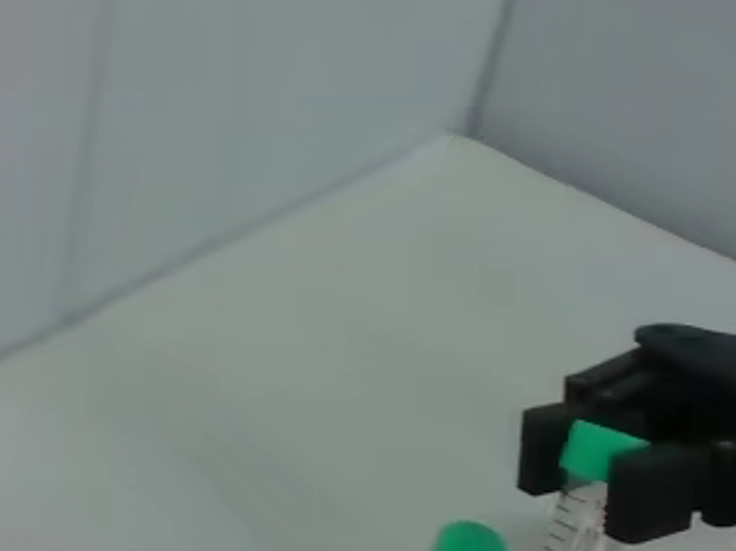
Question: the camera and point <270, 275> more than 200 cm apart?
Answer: no

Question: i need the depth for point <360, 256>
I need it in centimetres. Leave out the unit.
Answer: 80.2

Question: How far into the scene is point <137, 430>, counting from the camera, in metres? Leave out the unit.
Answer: 0.628

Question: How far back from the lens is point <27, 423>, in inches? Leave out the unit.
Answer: 24.1

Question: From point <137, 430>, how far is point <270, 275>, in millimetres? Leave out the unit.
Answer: 158

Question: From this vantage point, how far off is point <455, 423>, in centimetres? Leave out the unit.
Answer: 69.1

